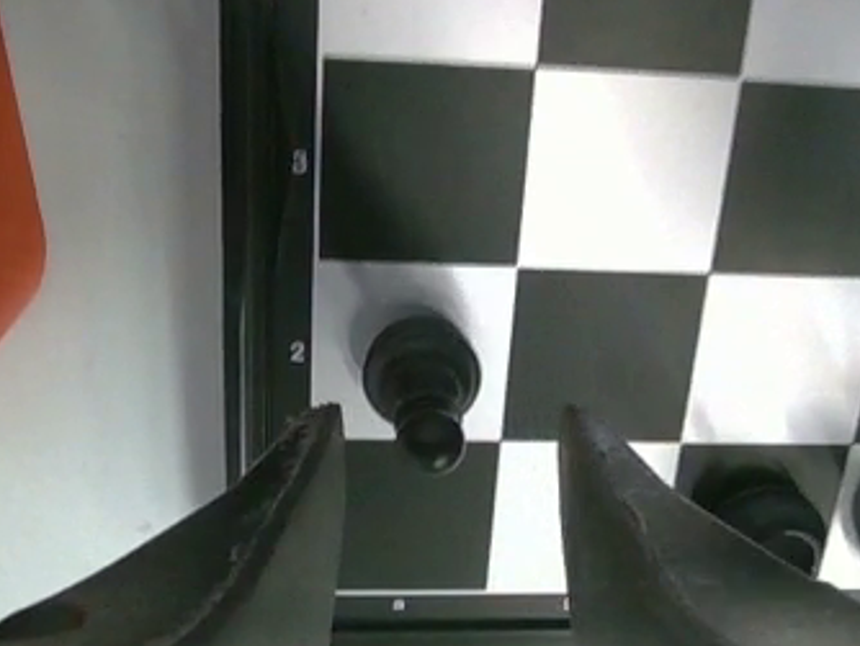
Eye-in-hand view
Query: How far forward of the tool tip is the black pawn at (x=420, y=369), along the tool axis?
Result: Around 0.7 inches forward.
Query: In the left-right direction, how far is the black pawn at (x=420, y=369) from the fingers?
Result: Best guess: 0.2 inches left.
